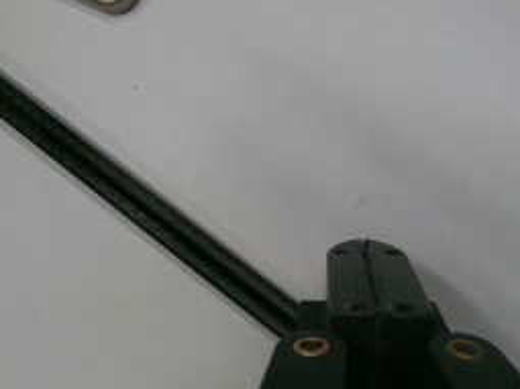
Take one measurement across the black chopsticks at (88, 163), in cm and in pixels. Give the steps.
True size ~ 1.1 cm
Edge pixels: (77, 178), (100, 149)
Size in the image = sqrt((100 - 77)**2 + (178 - 149)**2) = 37 px
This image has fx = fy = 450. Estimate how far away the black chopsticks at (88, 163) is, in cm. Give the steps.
Depth = focal length * true size / size in the image = 450 * 1.1 / 37 = 13.4 cm
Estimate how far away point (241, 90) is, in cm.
13.3
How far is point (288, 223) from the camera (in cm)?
12.1
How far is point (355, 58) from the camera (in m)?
0.138
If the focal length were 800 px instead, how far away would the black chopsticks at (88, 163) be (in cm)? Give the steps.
Depth = focal length * true size / size in the image = 800 * 1.1 / 37 = 23.8 cm
